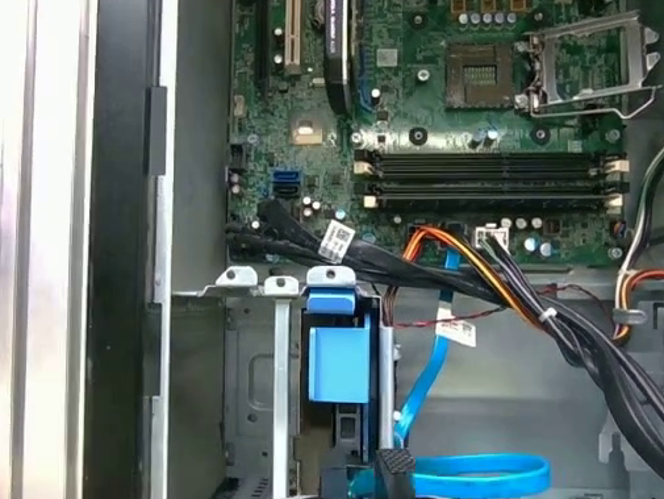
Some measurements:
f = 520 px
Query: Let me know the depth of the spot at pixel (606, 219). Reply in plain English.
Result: Roughly 318 millimeters.
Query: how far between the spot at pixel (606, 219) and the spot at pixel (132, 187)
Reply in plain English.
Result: It's about 274 millimeters.
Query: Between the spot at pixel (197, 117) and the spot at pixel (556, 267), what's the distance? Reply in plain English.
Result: Around 228 millimeters, point to point.
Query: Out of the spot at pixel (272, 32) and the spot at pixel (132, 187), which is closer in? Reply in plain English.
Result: It's the spot at pixel (132, 187).
